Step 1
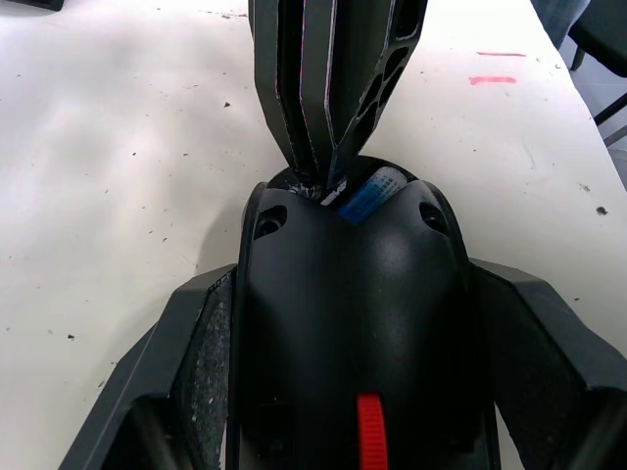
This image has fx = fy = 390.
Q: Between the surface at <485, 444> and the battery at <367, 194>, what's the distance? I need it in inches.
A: 2.5
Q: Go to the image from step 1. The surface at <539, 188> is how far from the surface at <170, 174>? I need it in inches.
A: 5.3
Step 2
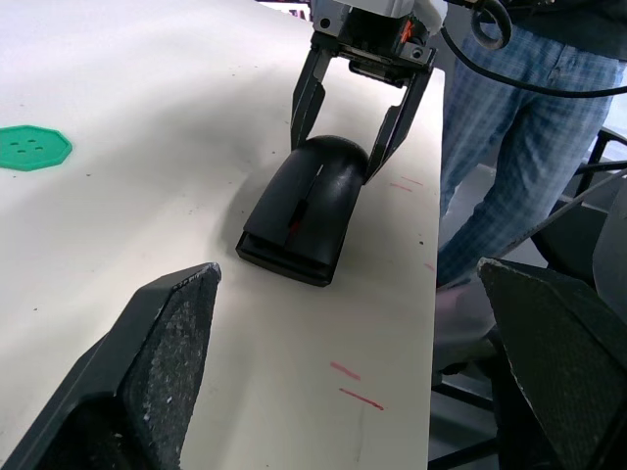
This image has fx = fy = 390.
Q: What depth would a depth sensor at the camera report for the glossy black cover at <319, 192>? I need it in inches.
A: 9.2
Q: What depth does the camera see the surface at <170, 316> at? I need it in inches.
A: 2.8
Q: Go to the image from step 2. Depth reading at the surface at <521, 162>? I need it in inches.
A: 33.6
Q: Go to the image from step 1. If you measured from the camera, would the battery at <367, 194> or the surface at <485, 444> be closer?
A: surface at <485, 444>
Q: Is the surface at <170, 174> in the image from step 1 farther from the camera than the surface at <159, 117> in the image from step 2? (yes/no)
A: no
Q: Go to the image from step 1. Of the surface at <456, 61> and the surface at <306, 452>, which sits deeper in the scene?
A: surface at <456, 61>
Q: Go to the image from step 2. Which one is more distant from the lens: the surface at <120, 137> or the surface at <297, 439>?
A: surface at <120, 137>
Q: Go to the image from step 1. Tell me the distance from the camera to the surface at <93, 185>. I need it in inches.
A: 5.3
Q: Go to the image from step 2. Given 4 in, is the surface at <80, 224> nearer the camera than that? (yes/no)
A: no
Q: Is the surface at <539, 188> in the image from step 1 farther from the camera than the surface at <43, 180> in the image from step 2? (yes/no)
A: no
